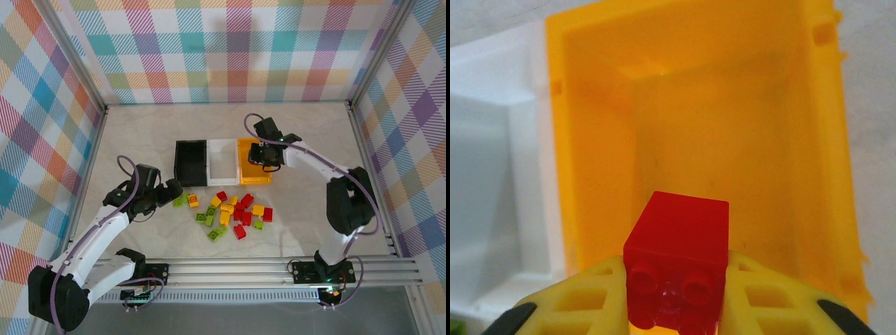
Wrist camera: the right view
Prompt: Between the orange-yellow open plastic bin at [590, 140] and the small red studded plastic brick at [676, 244], which is further from where the shot was taken?
Response: the orange-yellow open plastic bin

Prompt: Between the point at [575, 252] and the point at [753, 56], which is further from where the shot was taken?
Response: the point at [753, 56]

Prompt: Between the point at [815, 170] and the point at [557, 15], which is further from where the shot was taken?
Response: the point at [557, 15]

Prompt: Please compute the straight-line distance between the point at [763, 221] and the point at [650, 131]. A rough figure will do. Spell it out.
Response: four inches

